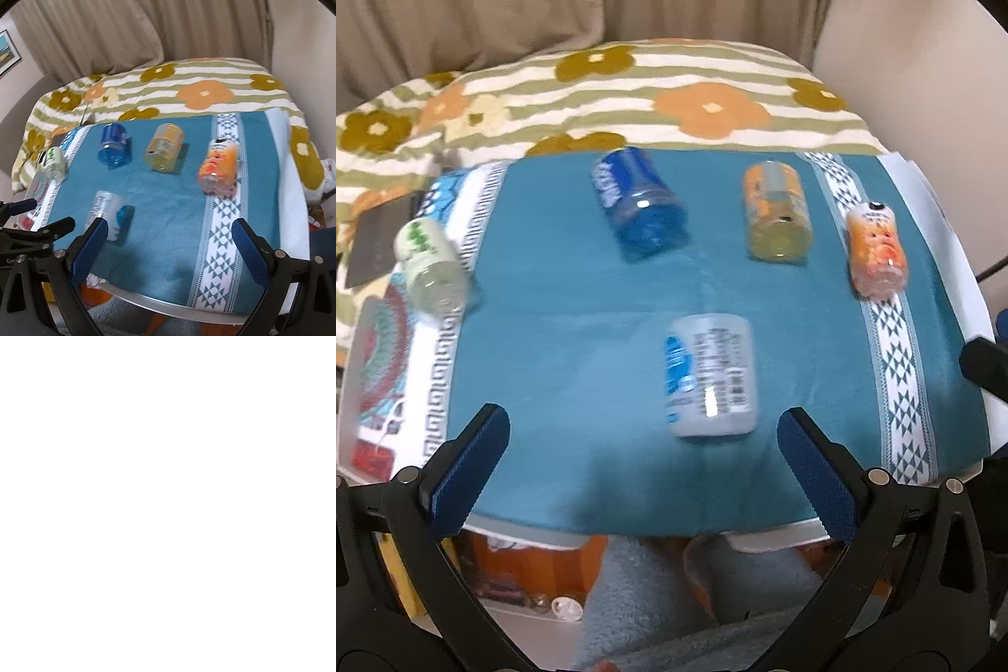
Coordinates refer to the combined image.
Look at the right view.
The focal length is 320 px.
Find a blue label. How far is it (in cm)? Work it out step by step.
Position in the image: (678, 365)
Edge pixels: (677, 337), (681, 390)
Apparent size = sqrt((681 - 677)**2 + (390 - 337)**2) = 53 px
Actual size ~ 3.6 cm
Distance from the camera = focal length * actual size / apparent size = 320 * 3.6 / 53 = 21.7 cm
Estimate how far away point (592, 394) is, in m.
0.248
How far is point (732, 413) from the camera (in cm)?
18.7
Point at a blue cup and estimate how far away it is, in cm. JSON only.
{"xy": [642, 205], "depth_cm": 24.6}
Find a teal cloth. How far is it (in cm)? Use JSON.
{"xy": [554, 362], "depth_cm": 25.9}
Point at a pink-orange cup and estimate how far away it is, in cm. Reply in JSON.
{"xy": [877, 249], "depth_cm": 22.8}
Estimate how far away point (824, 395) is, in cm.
23.4
